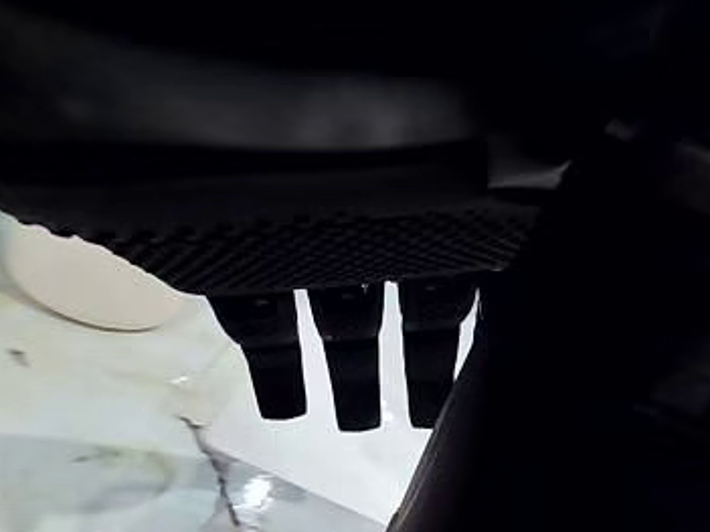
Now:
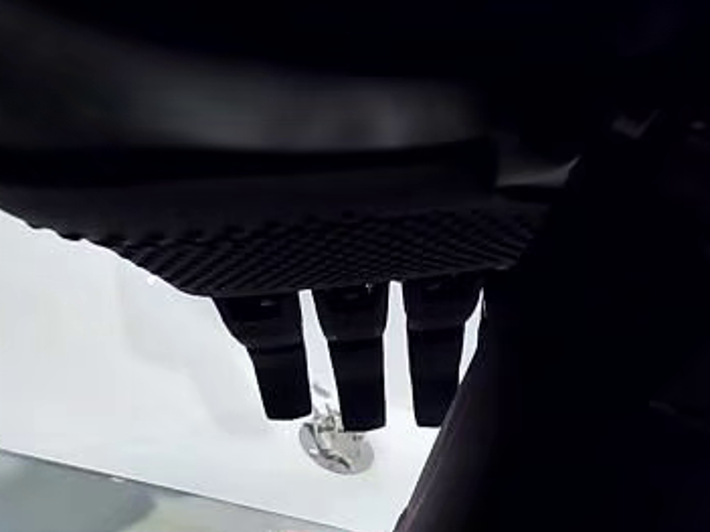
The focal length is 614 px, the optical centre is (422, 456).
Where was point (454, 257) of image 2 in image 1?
on the gripper
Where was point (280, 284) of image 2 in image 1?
on the gripper
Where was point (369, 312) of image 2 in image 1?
on the gripper
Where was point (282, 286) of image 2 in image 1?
on the gripper
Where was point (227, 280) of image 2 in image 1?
on the gripper
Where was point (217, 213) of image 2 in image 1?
on the gripper
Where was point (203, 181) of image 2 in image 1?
on the gripper
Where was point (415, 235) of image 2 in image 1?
on the gripper
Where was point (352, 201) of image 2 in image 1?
on the gripper
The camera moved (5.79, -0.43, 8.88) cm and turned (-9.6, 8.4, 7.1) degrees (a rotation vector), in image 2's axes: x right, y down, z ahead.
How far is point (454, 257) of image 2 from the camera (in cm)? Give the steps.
Same point in image 1: it moves with the camera, so can't triangulate
Estimated depth ≈ 6.9 cm
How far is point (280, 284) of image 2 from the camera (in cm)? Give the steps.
Same point in image 1: it moves with the camera, so can't triangulate
Estimated depth ≈ 7.5 cm
